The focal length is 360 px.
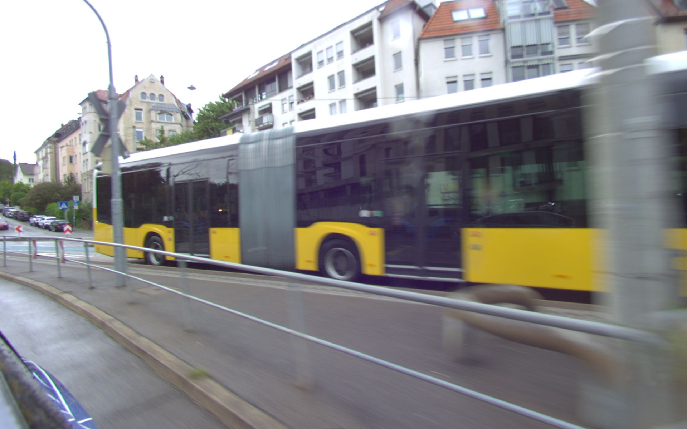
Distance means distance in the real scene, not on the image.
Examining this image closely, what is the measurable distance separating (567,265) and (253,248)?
5.87m

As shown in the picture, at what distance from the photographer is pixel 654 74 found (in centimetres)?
266

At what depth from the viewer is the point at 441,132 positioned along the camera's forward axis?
565 cm

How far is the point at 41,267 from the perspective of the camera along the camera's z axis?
979 centimetres

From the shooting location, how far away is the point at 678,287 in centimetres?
434

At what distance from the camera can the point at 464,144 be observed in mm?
5596

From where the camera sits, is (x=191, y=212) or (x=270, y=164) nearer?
(x=270, y=164)

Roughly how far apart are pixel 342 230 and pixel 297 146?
2.05 meters

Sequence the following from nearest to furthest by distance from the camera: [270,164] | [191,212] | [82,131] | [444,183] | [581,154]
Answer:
[581,154] → [444,183] → [270,164] → [191,212] → [82,131]

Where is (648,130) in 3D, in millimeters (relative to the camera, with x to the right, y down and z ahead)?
(2304, -597, 2650)

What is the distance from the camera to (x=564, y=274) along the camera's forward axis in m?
4.95

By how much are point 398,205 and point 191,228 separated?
536 cm

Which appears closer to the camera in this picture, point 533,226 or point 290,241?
point 533,226

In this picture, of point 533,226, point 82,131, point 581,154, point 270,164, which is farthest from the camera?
point 82,131

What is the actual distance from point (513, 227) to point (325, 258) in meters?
3.37

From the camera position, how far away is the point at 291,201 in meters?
7.35

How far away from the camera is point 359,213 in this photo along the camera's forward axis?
6.62m

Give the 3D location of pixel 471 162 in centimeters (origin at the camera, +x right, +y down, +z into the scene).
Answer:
(291, -107, 779)

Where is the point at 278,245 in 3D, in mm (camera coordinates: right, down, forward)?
(-1265, 664, 7596)

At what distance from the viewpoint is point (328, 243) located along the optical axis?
270 inches

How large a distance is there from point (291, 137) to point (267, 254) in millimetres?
2516

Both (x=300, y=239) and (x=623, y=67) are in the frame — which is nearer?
(x=623, y=67)

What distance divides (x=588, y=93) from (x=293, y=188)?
5367 mm
